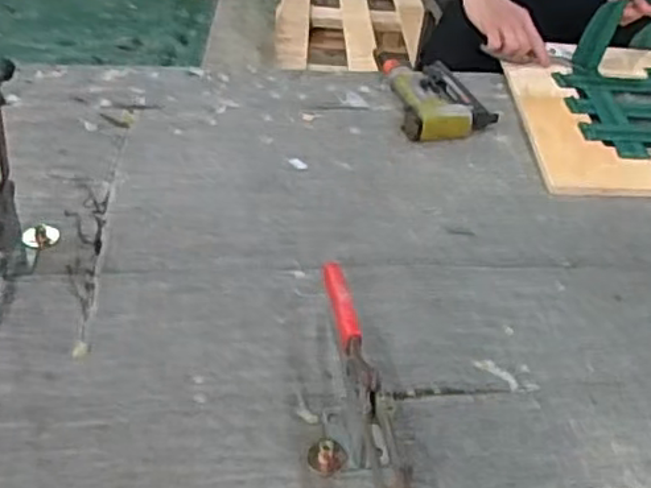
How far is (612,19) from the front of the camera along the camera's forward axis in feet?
3.950

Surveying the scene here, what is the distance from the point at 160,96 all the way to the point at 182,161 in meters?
0.193

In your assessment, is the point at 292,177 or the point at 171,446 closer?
the point at 171,446

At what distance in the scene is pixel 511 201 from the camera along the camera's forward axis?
98.4 cm

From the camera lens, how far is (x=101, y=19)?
2.536 meters

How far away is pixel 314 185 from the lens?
96.6 centimetres

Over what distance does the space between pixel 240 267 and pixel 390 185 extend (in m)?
0.244

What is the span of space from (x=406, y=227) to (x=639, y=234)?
293mm

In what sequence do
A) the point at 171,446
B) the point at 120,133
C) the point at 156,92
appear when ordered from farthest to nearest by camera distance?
the point at 156,92, the point at 120,133, the point at 171,446

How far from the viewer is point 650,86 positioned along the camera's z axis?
1215 mm

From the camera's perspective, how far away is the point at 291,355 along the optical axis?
0.766 metres

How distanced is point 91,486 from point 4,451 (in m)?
0.080

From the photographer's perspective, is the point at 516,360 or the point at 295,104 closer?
the point at 516,360

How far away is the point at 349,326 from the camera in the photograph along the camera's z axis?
68.5cm

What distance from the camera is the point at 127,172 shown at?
0.981 meters

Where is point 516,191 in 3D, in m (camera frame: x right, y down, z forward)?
(0.251, -0.068, 0.999)

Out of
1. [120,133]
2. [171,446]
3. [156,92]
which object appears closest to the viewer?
[171,446]

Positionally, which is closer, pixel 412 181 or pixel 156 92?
pixel 412 181

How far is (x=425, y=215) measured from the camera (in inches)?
37.29

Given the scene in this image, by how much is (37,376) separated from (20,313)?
81mm

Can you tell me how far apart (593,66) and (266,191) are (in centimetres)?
62.8

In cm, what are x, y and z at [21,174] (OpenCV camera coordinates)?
(-35.5, -8.3, 95.0)

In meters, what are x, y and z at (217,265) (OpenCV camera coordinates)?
(-0.114, 0.023, 0.849)
